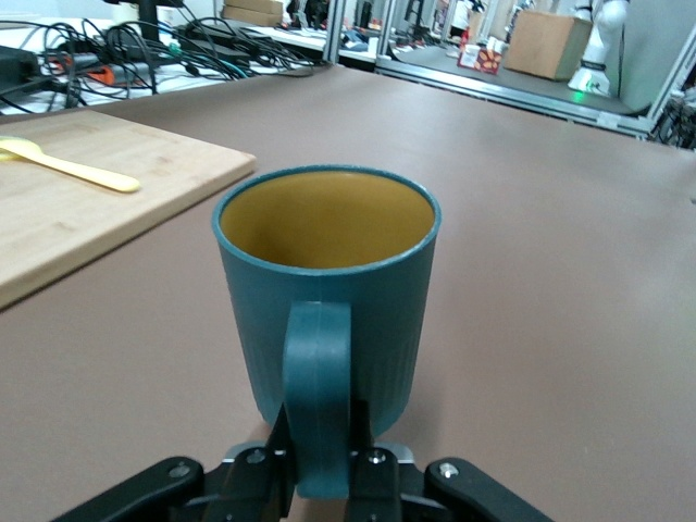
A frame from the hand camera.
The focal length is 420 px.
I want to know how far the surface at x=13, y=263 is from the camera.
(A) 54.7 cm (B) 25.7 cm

(B)

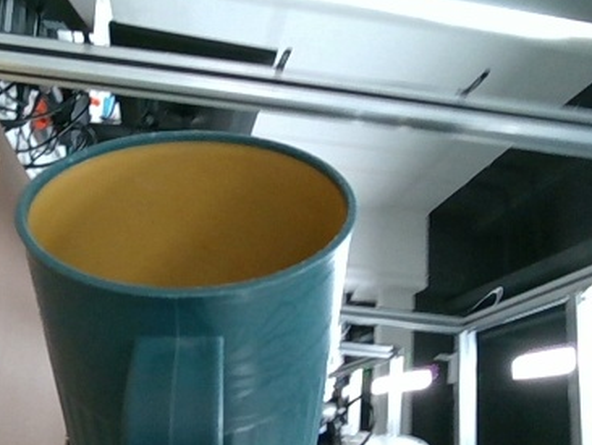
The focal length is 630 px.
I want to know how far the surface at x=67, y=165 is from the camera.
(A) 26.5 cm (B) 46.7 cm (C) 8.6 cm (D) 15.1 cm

(D)

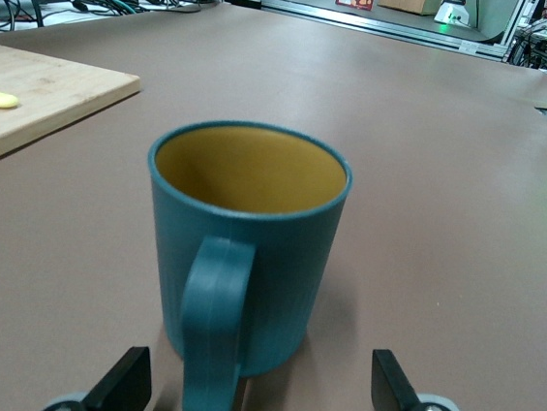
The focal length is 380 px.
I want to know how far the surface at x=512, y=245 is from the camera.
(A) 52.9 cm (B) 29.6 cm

(B)

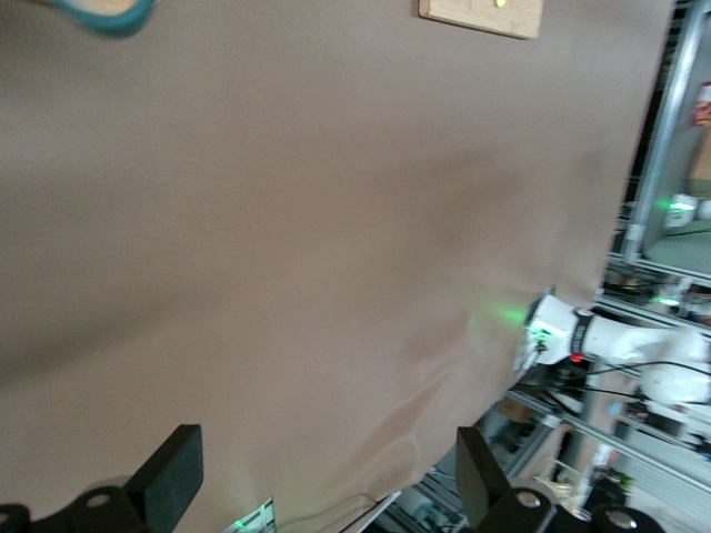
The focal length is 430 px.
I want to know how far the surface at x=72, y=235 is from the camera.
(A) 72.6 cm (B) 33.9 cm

(B)

